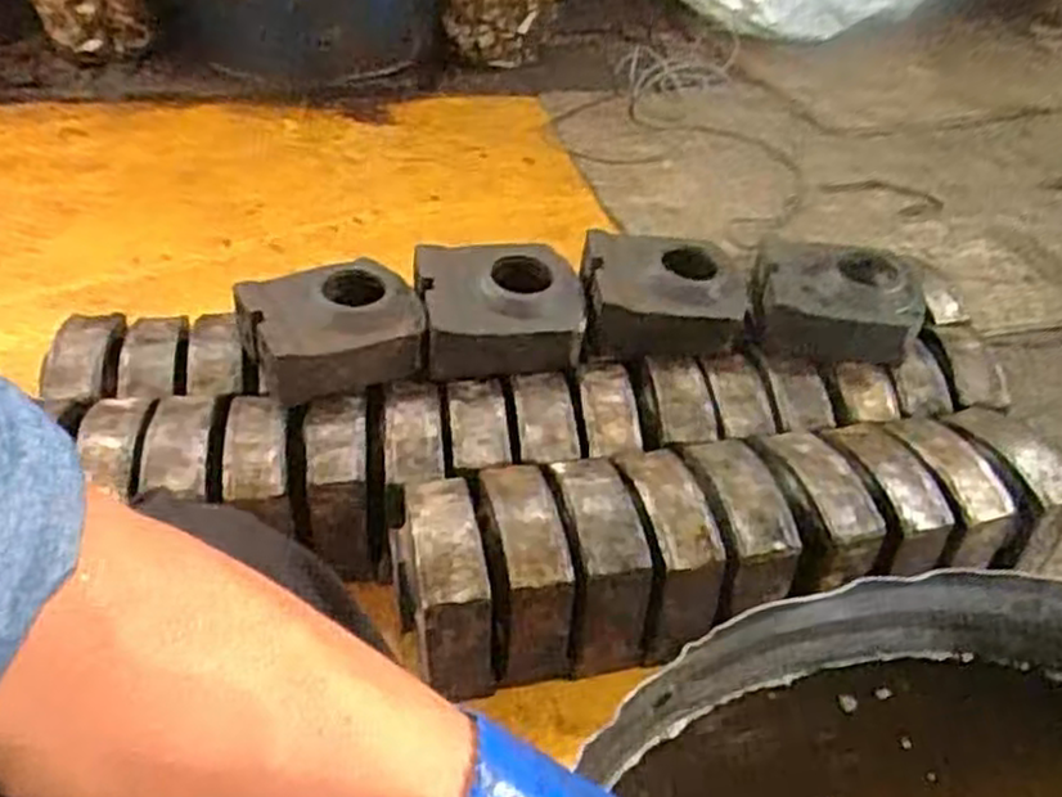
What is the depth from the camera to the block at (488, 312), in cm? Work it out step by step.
Edges: (421, 301), (584, 301)
Actual span across the view ≈ 19.2 cm
Span in the image = 584 - 421 = 163 px
Focal length ≈ 950 px
Depth = focal length · actual span / span in the image = 950 · 19.2 / 163 = 111.9 cm
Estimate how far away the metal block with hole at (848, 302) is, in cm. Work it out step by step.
Edges: (751, 302), (925, 303)
Actual span across the view ≈ 21.4 cm
Span in the image = √((925 - 751)² + (303 - 302)²) = 174 px
Depth = focal length · actual span / span in the image = 950 · 21.4 / 174 = 116.8 cm
